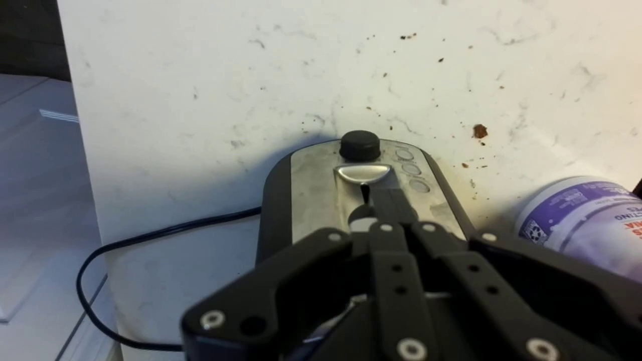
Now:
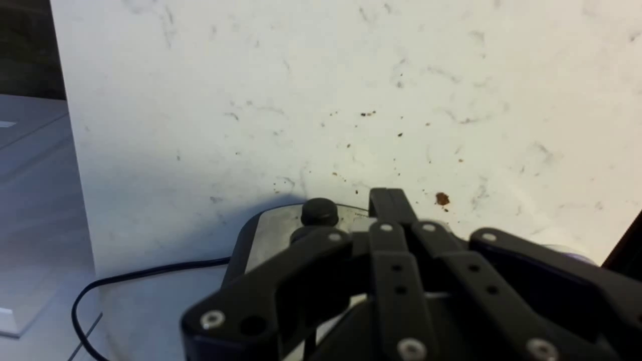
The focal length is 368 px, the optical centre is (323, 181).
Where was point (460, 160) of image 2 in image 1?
[501, 87]
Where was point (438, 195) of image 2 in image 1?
[476, 128]
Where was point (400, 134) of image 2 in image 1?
[441, 60]
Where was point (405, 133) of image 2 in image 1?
[445, 58]
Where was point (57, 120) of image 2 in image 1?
[18, 96]
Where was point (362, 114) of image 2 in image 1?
[401, 37]
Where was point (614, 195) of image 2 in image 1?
out of view
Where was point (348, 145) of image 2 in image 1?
[384, 74]
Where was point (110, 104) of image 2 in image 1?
[114, 33]
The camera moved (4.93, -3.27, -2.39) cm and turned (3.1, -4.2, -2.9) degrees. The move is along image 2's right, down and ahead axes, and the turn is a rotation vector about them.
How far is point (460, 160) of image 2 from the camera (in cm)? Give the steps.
Same point in image 1: (501, 87)
Lens distortion: small
Without the rotation = (501, 87) rotated by (-3.1, 4.2, 2.9) degrees = (537, 115)
Shift in x = 537 - 460 = 77 px
Pixels from centre = 537 - 323 = 214 px
Depth = (focal length * move right - pixels from centre * move ahead) / shift = (368 * 4.93 - 214 * (-2.39)) / 77 = (1814.24 - (-511.46)) / 77 = 2325.7 / 77 = 30.2 cm
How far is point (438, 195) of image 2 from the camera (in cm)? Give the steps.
Same point in image 1: (476, 128)
Lens distortion: small
Without the rotation = (476, 128) rotated by (-3.1, 4.2, 2.9) degrees = (510, 155)
Shift in x = 510 - 438 = 72 px
Pixels from centre = 510 - 323 = 187 px
Depth = (focal length * move right - pixels from centre * move ahead) / shift = (368 * 4.93 - 187 * (-2.39)) / 72 = (1814.24 - (-446.93)) / 72 = 2261.17 / 72 = 31.4 cm
